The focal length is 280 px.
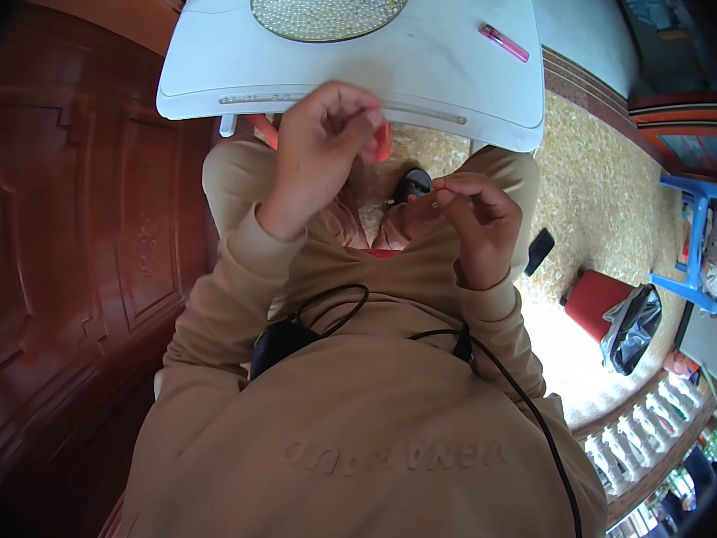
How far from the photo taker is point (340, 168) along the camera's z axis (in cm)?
20.3

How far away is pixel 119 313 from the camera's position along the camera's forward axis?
434mm

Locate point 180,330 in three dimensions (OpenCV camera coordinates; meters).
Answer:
(-0.191, 0.067, 0.247)

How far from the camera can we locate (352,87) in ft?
0.632

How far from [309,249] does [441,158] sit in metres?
0.564

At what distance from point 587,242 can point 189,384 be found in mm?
1279

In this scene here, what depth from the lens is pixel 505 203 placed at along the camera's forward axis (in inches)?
8.61

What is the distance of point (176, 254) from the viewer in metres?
0.677

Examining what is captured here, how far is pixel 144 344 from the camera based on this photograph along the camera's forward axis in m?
0.521

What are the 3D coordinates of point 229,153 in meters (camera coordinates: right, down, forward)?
(-0.204, -0.182, 0.372)

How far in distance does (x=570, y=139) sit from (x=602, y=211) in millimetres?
334

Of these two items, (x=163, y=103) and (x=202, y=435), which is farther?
(x=163, y=103)

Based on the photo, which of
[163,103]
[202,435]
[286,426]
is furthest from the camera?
[163,103]

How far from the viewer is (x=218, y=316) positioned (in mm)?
238

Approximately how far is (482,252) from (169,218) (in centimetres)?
73.1

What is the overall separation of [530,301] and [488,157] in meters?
0.729

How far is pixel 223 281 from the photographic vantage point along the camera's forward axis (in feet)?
0.762

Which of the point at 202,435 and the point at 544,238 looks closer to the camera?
the point at 202,435

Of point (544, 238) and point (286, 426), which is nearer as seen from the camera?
point (286, 426)

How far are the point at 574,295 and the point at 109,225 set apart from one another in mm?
1447

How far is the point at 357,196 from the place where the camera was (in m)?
0.807

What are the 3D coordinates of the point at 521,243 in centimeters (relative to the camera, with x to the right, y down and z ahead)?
(26.9, -4.1, 39.4)

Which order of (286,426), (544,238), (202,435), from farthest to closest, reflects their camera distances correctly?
(544,238), (286,426), (202,435)
